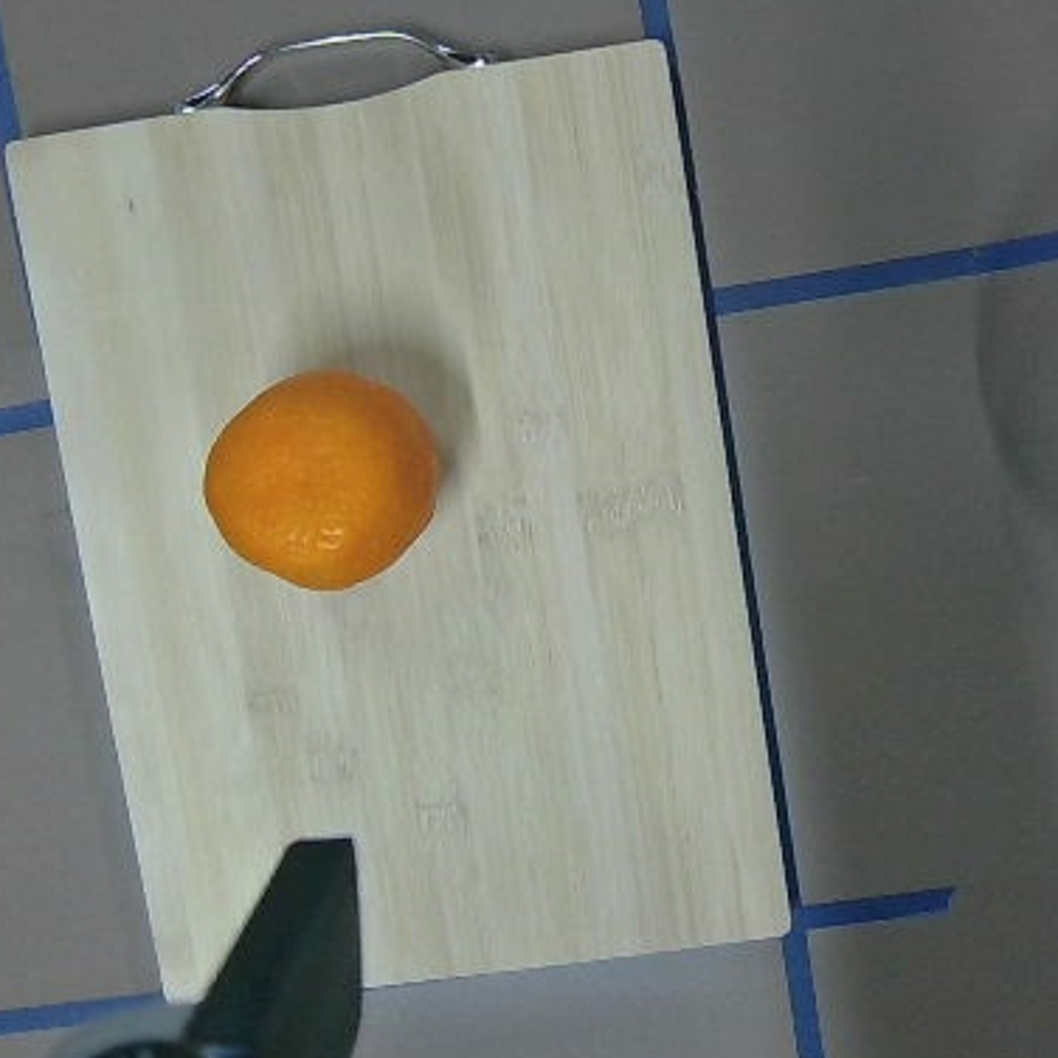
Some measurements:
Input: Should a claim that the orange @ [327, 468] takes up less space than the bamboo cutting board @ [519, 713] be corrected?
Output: no
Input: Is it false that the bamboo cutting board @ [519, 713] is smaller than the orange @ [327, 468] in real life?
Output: yes
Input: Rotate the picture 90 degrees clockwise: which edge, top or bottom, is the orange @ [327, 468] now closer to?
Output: top
